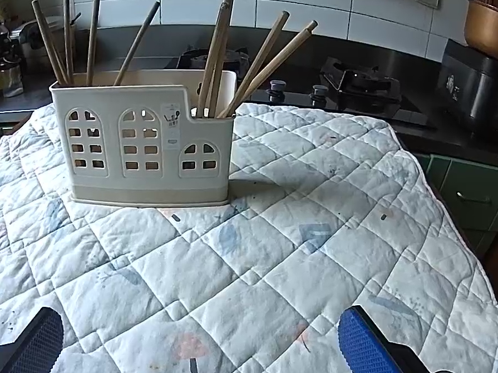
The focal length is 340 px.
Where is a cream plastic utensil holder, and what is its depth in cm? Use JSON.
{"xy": [136, 145], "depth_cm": 35.2}
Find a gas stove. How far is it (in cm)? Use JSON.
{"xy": [336, 88], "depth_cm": 85.7}
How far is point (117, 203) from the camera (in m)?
0.399
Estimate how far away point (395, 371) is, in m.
0.070
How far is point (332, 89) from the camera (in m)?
0.869
